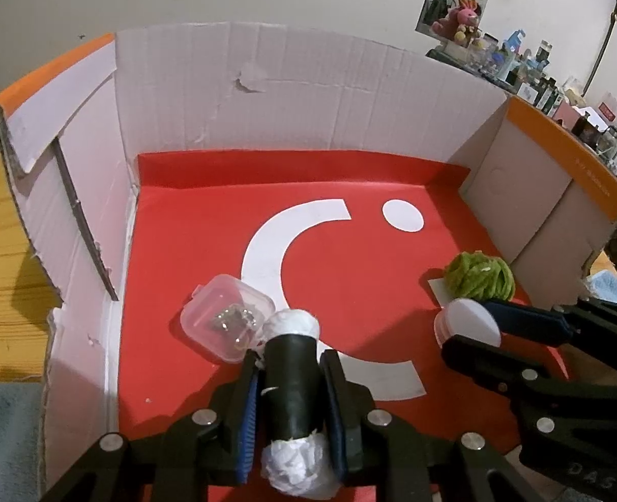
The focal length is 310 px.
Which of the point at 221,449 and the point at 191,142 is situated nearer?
the point at 221,449

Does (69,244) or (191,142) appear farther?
(191,142)

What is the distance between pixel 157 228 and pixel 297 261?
0.276ft

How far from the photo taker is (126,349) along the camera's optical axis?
0.386 feet

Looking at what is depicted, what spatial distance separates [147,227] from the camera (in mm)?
166

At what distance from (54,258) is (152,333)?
0.203 feet

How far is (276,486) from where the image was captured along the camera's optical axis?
77 mm

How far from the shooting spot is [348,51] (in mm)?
161

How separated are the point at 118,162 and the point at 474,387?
0.744 feet

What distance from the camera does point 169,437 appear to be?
0.210ft

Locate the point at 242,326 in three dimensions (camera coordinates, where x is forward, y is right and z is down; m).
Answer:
(0.130, -0.028, 0.032)

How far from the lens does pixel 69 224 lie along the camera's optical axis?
9.1cm

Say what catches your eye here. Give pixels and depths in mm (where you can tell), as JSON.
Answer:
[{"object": "black roll", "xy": [290, 380], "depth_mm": 96}, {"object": "clear case", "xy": [226, 316]}]

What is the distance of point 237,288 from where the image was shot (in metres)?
0.138

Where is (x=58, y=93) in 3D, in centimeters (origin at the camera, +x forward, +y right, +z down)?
(6.6, -7.8, -5.3)

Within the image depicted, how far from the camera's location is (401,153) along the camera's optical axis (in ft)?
0.730

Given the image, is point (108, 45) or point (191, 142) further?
point (191, 142)

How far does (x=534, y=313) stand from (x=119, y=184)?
0.237 meters
